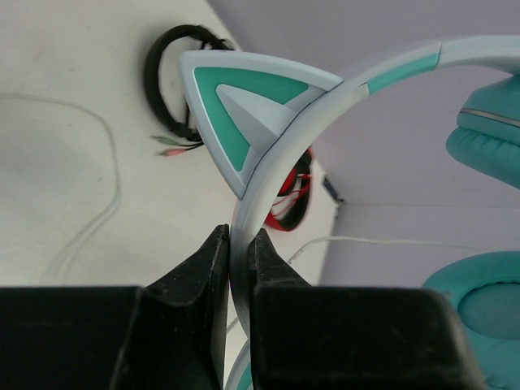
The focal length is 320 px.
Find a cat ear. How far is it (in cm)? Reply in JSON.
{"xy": [244, 97], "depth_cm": 10.6}
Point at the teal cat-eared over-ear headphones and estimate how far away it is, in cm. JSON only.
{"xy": [261, 107], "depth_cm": 10.7}
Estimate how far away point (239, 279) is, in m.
0.124
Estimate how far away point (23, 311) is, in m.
0.034
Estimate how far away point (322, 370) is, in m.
0.030
